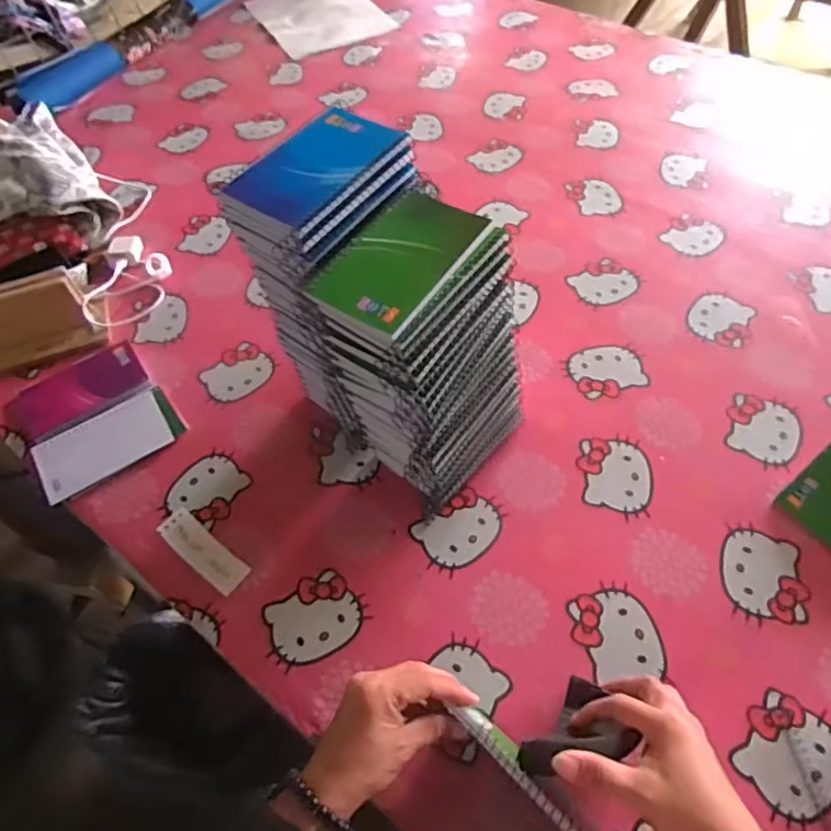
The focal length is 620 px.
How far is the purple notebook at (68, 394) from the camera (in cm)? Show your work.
Endpoints: (7, 426), (139, 359)
True size ≈ 16.9 cm
Apparent size = √((139 − 7)² + (426 − 359)²) = 148 px
Distance from the camera = focal length × true size / apparent size = 620 × 16.9 / 148 = 70.8 cm
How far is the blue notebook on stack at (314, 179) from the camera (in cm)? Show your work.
Endpoints: (219, 198), (409, 138)
True size ≈ 15.1 cm
Apparent size = √((409 − 219)² + (198 − 138)²) = 199 px
Distance from the camera = focal length × true size / apparent size = 620 × 15.1 / 199 = 47.0 cm
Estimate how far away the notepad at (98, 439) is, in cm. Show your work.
Endpoints: (39, 478), (173, 410)
True size ≈ 16.2 cm
Apparent size = √((173 − 39)² + (478 − 410)²) = 150 px
Distance from the camera = focal length × true size / apparent size = 620 × 16.2 / 150 = 67.0 cm
